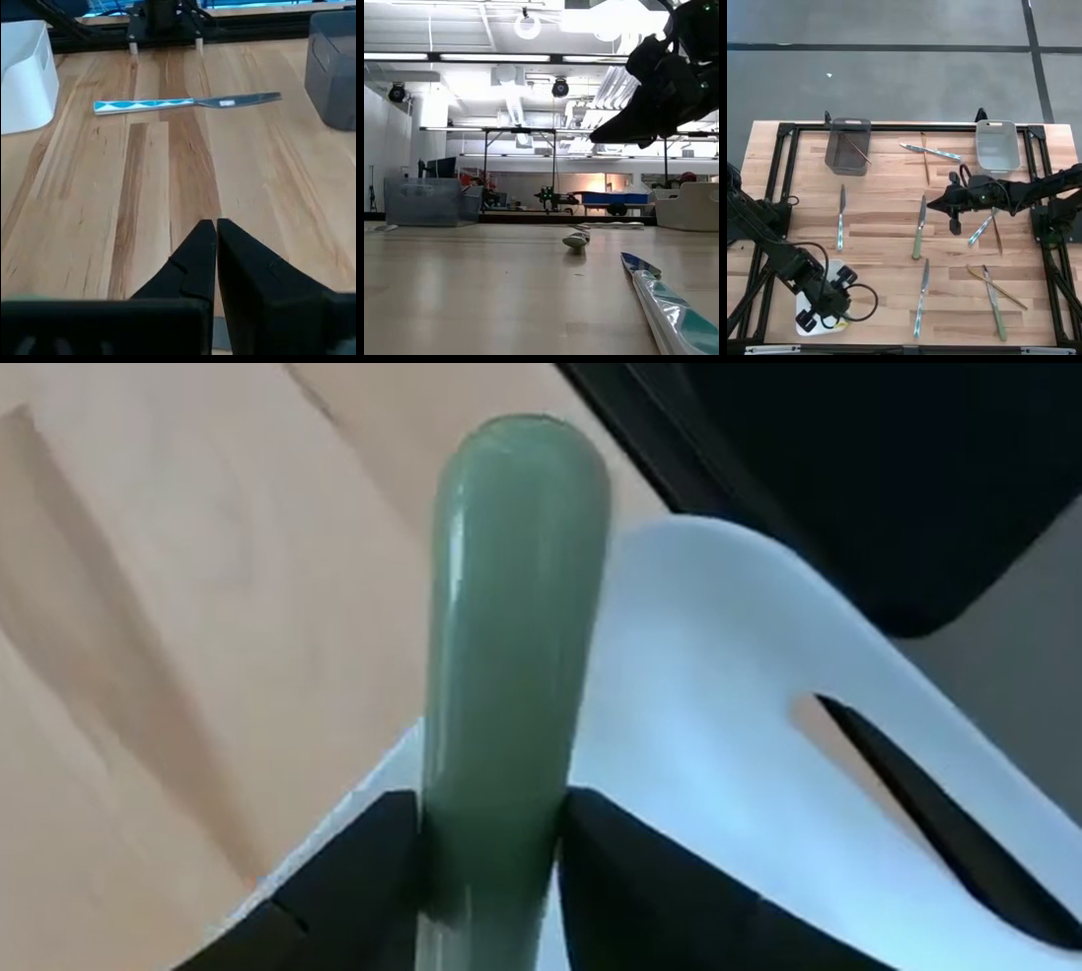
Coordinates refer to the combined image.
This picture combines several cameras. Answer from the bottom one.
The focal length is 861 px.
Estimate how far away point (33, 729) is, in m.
0.170
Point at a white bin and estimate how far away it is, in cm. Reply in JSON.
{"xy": [763, 729], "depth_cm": 18.3}
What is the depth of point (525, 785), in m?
0.091
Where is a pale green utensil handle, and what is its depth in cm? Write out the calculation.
Pixel: (501, 596)
Opposite edges: (421, 778), (563, 791)
Apparent size = √((563 - 421)² + (791 - 778)²) = 143 px
Physical size ≈ 1.5 cm
Depth = focal length × physical size / apparent size = 861 × 1.5 / 143 = 9.0 cm
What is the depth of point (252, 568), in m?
0.178
